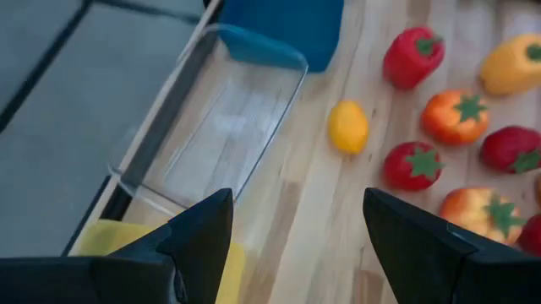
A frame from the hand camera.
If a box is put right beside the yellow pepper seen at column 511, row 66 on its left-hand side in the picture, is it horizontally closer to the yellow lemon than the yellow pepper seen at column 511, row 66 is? yes
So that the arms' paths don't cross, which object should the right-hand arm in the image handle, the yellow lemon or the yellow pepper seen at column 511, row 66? the yellow pepper
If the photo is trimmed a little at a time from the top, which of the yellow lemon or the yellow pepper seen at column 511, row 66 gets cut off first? the yellow pepper
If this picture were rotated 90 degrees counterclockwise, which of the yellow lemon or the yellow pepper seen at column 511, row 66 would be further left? the yellow pepper
